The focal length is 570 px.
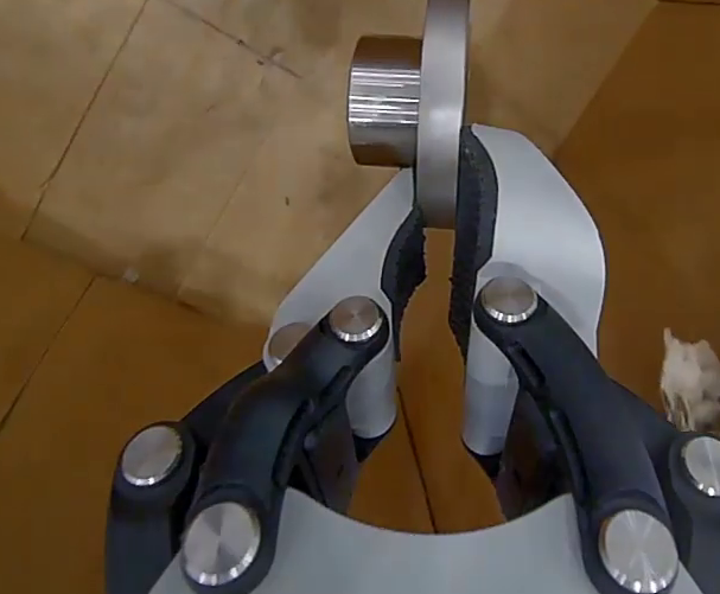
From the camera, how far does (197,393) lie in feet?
0.740

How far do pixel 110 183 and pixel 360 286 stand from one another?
16.7 cm

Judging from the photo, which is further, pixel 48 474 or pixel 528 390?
pixel 48 474

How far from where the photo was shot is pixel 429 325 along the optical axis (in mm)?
273

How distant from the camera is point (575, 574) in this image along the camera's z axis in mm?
62

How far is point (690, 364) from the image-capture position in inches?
5.56

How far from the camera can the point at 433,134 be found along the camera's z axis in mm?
110

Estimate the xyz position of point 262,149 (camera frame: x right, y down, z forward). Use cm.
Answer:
(-4.1, -5.7, 22.9)

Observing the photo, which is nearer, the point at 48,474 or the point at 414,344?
the point at 48,474

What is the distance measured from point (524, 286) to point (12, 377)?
0.163 m

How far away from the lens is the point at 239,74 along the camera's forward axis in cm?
21.3

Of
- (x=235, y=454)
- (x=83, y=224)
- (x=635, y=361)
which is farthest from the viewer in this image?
(x=83, y=224)

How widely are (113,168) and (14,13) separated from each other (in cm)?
6.3

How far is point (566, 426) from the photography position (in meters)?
0.075

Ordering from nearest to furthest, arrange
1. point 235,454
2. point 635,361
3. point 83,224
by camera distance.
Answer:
point 235,454, point 635,361, point 83,224

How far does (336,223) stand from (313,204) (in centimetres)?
1.3

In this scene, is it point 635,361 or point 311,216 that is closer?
point 635,361

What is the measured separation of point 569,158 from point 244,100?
136mm

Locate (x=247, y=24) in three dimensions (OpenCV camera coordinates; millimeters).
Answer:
(-45, -99, 203)

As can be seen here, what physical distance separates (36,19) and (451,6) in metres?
0.164

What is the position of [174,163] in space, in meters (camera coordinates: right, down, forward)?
(-0.073, -0.052, 0.228)

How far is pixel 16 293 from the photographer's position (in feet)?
0.703

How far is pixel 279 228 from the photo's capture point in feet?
0.811
